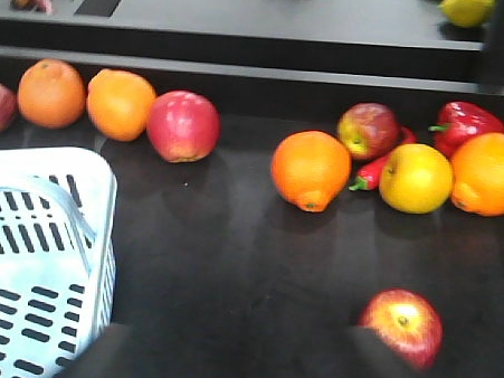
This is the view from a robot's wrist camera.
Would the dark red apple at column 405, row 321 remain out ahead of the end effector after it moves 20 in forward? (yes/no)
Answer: No
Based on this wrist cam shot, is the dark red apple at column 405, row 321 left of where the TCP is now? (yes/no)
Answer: No
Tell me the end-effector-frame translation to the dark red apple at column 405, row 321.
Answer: 6.0 in to the right, 7.3 in down, 13.0 in forward
